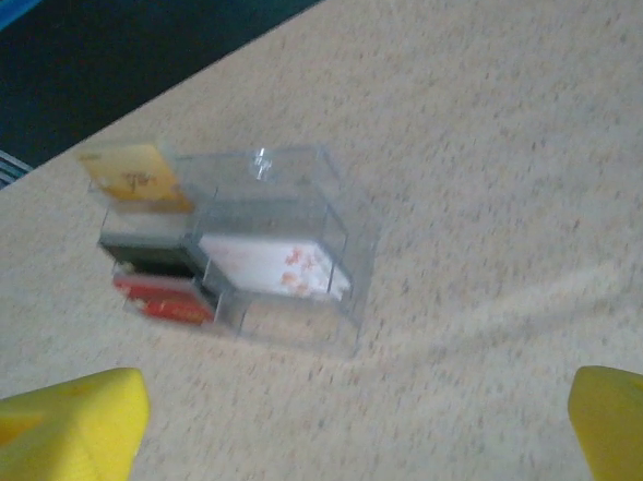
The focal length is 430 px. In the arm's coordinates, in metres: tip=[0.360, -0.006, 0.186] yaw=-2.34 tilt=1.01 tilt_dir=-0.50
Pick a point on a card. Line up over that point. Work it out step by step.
Card: pixel (292, 268)
Spot straight below the gripper: (481, 431)
Offset right in the image ≈ -0.093 m
Offset up in the image ≈ 0.091 m
Image right, in the arm's axes = (cos(yaw), sin(yaw)) = (cos(-2.34), sin(-2.34)) = (-0.696, -0.718)
Image up, in the arm's axes = (-sin(yaw), cos(yaw)) = (0.718, -0.696)
Move = offset right × image right + offset up × image up = -0.093 × (-0.696, -0.718) + 0.091 × (0.718, -0.696) = (0.130, 0.003) m
New position = tip + move = (0.360, -0.006) + (0.130, 0.003) = (0.490, -0.003) m
Length of the move = √(0.130² + 0.003²) = 0.130 m
Already lined up (within 0.02 m)? 0.130 ≥ 0.02, so no
